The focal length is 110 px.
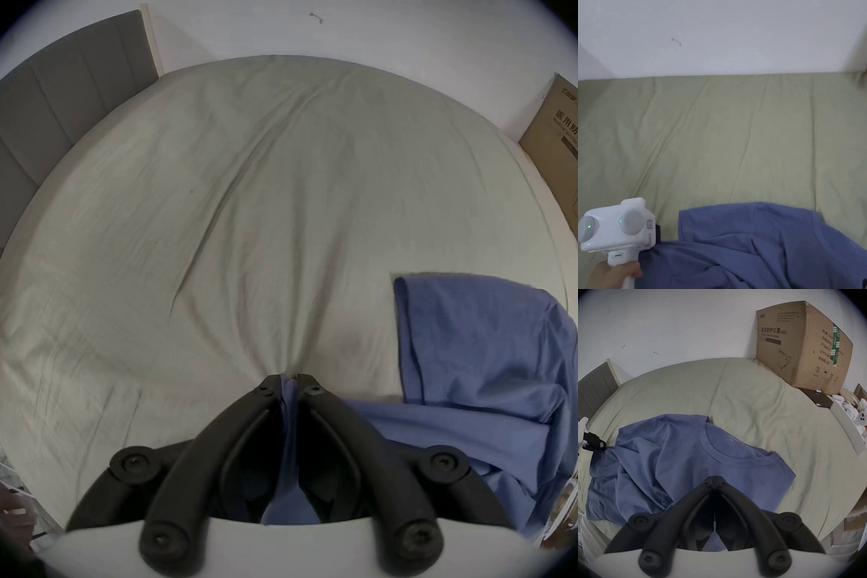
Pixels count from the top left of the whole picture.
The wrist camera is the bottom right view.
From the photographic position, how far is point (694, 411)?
1.054 feet

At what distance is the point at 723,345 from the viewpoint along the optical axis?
73.0cm

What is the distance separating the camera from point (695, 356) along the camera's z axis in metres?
0.780

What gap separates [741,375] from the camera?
508 millimetres

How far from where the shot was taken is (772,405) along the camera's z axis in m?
0.336

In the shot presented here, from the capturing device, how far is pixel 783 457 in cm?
22.0

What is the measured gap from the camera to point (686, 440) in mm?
239

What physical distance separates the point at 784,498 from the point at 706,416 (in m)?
0.285

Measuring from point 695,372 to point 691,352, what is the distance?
412mm

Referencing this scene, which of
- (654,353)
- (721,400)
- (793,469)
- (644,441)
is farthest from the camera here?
(654,353)

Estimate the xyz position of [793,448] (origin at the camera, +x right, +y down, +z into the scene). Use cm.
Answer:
(18.1, 3.6, 23.4)

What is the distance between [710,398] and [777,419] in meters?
0.238

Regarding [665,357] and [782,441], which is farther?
[665,357]

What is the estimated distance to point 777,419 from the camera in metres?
0.295

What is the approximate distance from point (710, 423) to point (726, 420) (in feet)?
0.174

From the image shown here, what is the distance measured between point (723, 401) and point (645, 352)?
3.275 feet

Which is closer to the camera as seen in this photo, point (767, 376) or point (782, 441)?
point (782, 441)

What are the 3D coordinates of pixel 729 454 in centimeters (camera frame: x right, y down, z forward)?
(1.5, 4.0, 20.8)

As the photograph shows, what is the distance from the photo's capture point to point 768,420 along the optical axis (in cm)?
29.1

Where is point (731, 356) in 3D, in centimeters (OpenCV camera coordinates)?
(9.7, -70.8, 81.8)

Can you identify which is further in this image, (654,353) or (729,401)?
(654,353)

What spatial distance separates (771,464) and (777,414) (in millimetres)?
181

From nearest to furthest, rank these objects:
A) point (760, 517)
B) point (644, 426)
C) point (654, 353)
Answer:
point (760, 517) < point (644, 426) < point (654, 353)
